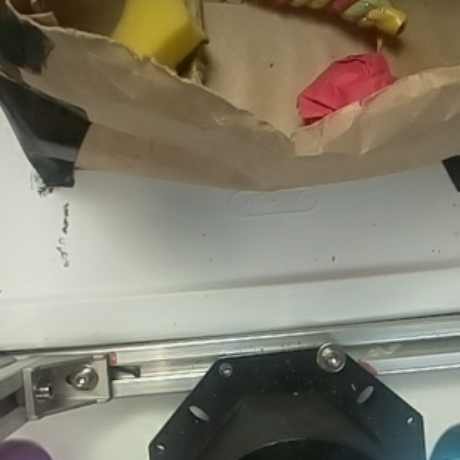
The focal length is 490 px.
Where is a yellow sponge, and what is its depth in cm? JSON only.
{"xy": [157, 27], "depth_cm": 24.6}
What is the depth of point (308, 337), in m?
0.286
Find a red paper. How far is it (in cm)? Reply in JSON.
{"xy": [351, 79], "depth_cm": 23.9}
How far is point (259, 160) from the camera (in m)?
0.165
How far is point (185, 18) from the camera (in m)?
0.245
